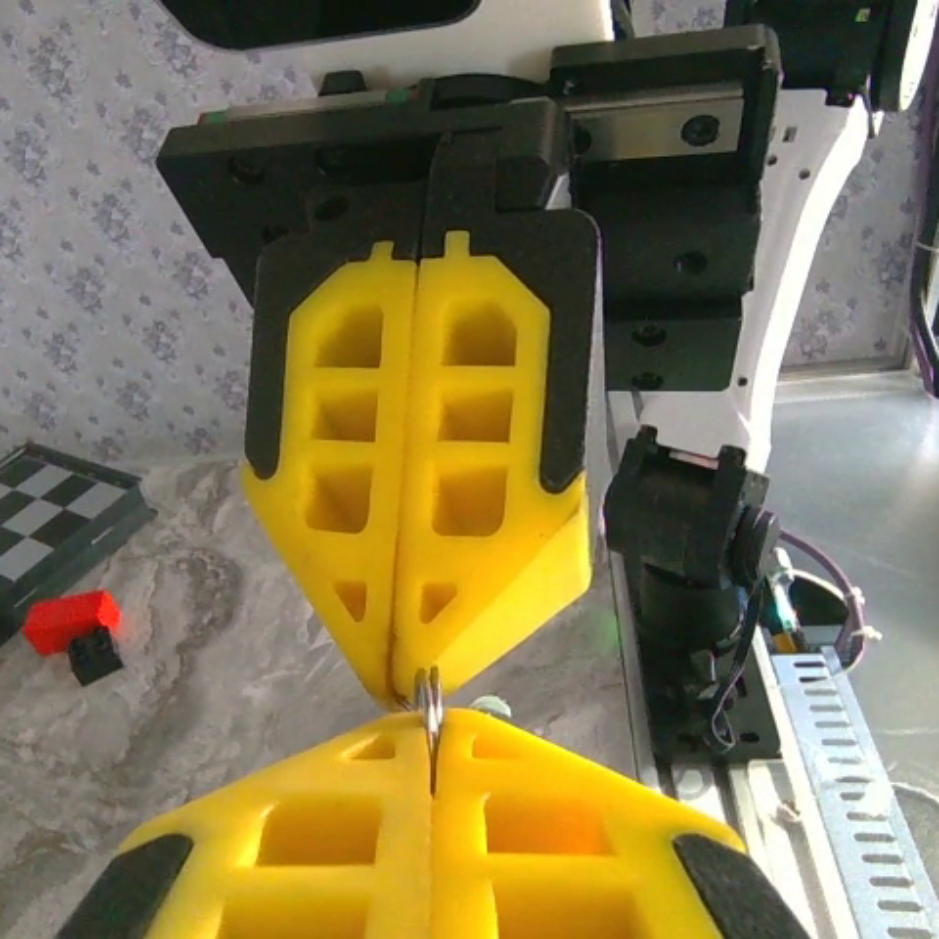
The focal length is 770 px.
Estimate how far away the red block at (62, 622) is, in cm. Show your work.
Physical size ≈ 6.7 cm
Edges: (27, 634), (116, 604)
Apparent size = √((116 - 27)² + (634 - 604)²) = 94 px
Depth = focal length · physical size / apparent size = 770 · 6.7 / 94 = 54.9 cm
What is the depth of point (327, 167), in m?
0.13
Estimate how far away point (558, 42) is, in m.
0.13
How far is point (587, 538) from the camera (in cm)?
10.9
